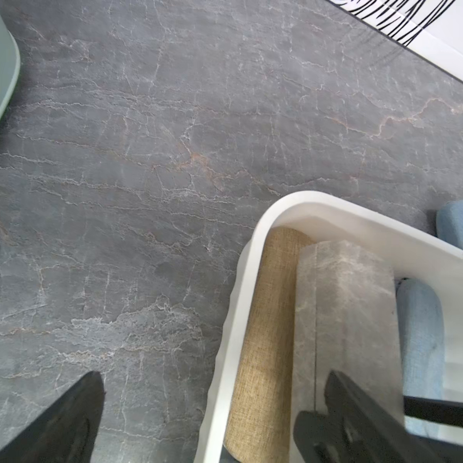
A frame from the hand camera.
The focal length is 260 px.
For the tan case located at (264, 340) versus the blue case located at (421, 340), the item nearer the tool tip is the tan case.
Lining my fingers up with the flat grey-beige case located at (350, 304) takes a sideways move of 77 millimetres to the right.
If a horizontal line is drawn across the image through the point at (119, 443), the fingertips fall above it.
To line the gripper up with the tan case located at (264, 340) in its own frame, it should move 34 millimetres to the right and 57 millimetres down.
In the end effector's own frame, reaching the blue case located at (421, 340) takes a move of 176 millimetres to the right, 88 millimetres down and 96 millimetres forward.
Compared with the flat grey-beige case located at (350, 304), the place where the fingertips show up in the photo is lower.
